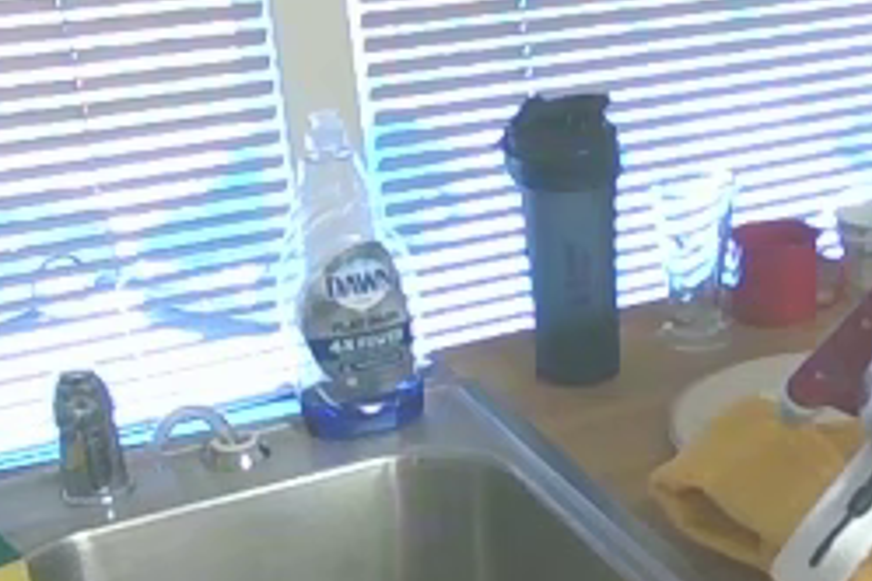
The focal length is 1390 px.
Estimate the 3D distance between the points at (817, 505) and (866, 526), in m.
0.026
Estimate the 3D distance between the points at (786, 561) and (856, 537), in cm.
4.9
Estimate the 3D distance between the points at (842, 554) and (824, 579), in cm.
2.3
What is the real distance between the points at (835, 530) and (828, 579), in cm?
4.5
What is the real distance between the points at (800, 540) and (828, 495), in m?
0.029
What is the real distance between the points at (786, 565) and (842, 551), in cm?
4.2
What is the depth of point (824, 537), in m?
0.674
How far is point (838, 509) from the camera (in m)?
0.688
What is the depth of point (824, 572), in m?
0.704
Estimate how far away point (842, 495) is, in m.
0.692
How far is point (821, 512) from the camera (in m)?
0.689
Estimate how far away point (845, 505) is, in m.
0.673
